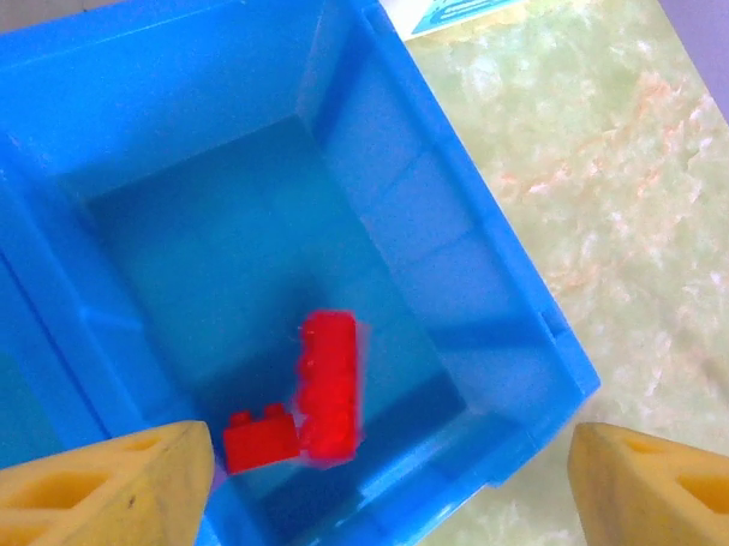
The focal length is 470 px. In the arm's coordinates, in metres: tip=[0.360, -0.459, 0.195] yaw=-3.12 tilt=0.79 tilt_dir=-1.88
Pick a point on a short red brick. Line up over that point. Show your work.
Short red brick: pixel (255, 437)
Spot straight below the gripper: (300, 392)
Offset right in the image ≈ -0.018 m
Offset up in the image ≈ -0.020 m
Image right, in the arm's axes = (cos(yaw), sin(yaw)) = (cos(-3.12), sin(-3.12)) = (-1.000, -0.022)
Image up, in the arm's axes = (-sin(yaw), cos(yaw)) = (0.022, -1.000)
Move = offset right * image right + offset up * image up = -0.018 * (-1.000, -0.022) + (-0.020) * (0.022, -1.000) = (0.018, 0.020) m
Goal = tip + move = (0.360, -0.459) + (0.018, 0.020) = (0.378, -0.439) m
Length of the move = sqrt(0.018^2 + 0.020^2) = 0.027 m
Lined up before the move (within 0.02 m)? 0.027 >= 0.02, so no
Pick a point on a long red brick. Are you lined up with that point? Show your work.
Long red brick: pixel (327, 388)
Spot straight below the gripper: (300, 392)
Offset right in the image ≈ 0.012 m
Offset up in the image ≈ 0.003 m
Image right, in the arm's axes = (cos(yaw), sin(yaw)) = (cos(-3.12), sin(-3.12)) = (-1.000, -0.022)
Image up, in the arm's axes = (-sin(yaw), cos(yaw)) = (0.022, -1.000)
Move = offset right * image right + offset up * image up = 0.012 * (-1.000, -0.022) + 0.003 * (0.022, -1.000) = (-0.012, -0.003) m
Goal = tip + move = (0.360, -0.459) + (-0.012, -0.003) = (0.348, -0.462) m
Length of the move = sqrt((-0.012)^2 + (-0.003)^2) = 0.012 m
Lined up (within 0.02 m)? 0.012 < 0.02, so yes
